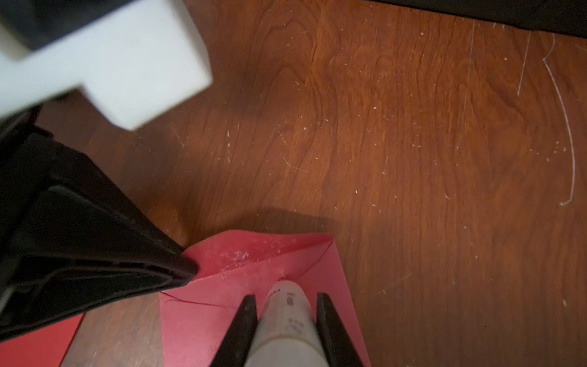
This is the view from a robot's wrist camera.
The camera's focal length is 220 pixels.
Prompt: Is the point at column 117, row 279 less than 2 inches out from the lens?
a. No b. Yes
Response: a

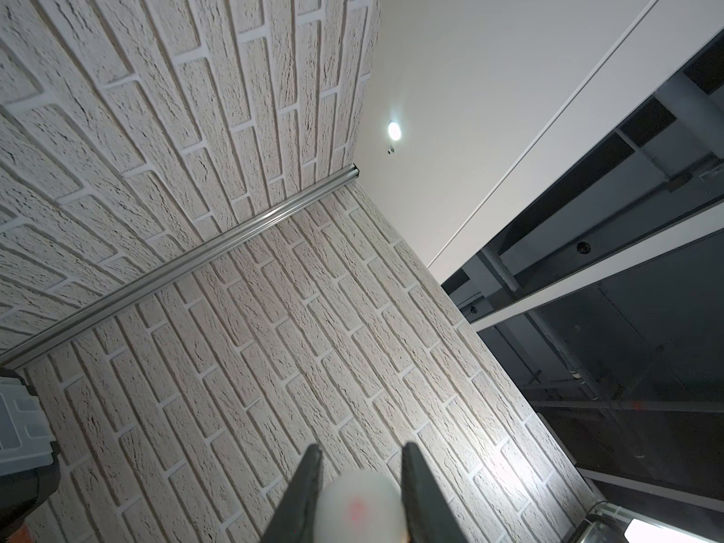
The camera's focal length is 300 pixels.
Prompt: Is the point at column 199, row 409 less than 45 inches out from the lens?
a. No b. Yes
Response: b

